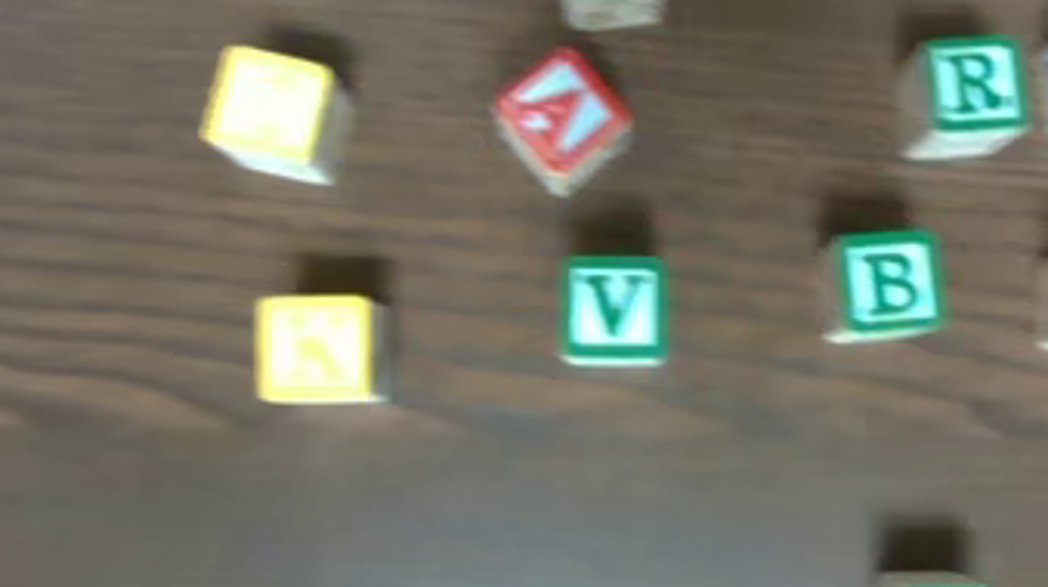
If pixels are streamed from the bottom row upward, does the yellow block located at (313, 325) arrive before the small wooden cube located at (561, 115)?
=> yes
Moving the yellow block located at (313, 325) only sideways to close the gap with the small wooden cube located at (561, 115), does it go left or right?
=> right
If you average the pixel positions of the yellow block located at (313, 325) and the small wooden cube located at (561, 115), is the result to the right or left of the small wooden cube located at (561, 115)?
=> left
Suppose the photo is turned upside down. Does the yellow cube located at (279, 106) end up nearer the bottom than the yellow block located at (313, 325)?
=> yes
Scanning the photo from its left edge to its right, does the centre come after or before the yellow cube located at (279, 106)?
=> after
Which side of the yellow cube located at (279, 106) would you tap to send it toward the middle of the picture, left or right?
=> left
